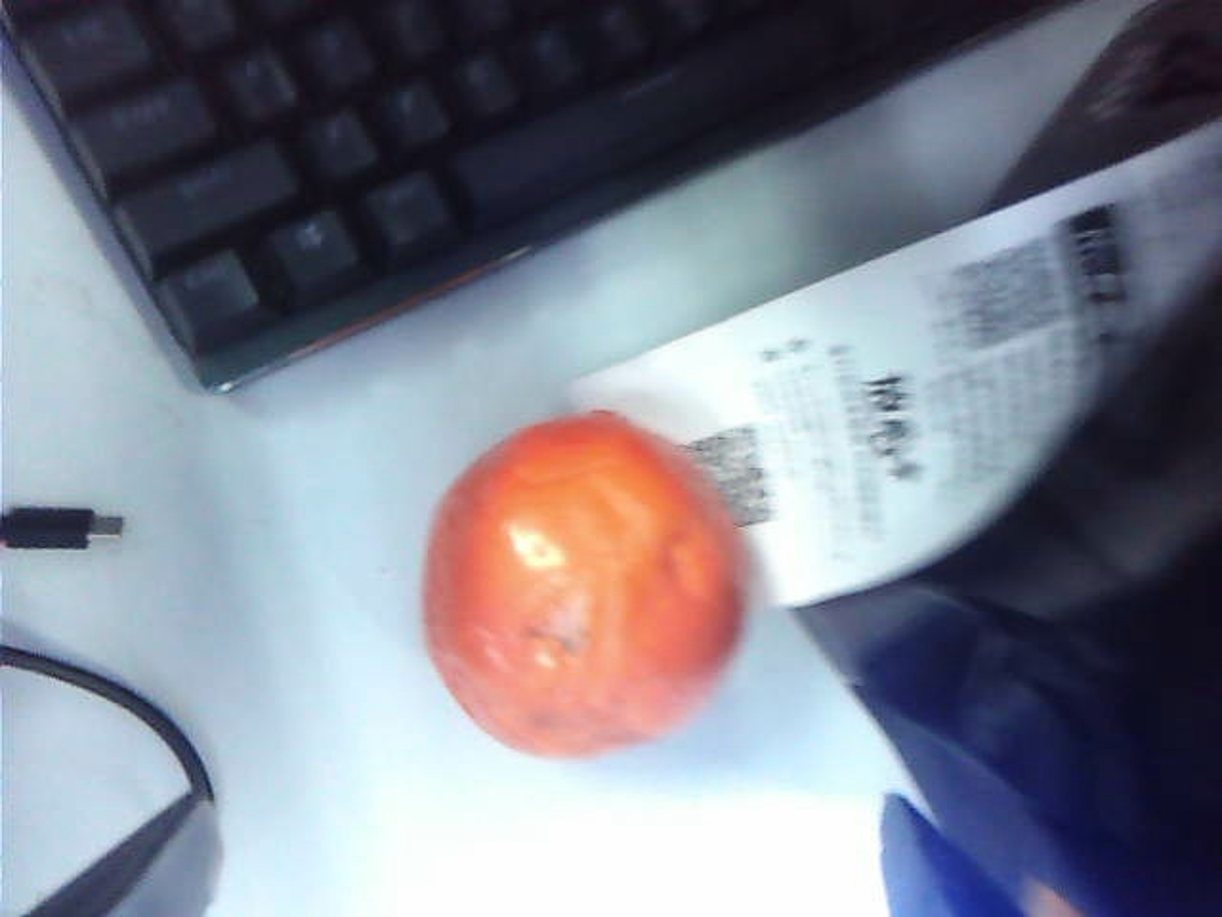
From where the camera stands, is the glossy wrinkled orange at pixel (x=583, y=577) or the black keyboard at pixel (x=302, y=167) closer?
the glossy wrinkled orange
How far should the jaws open to grab the glossy wrinkled orange at pixel (x=583, y=577)?
2.8 inches
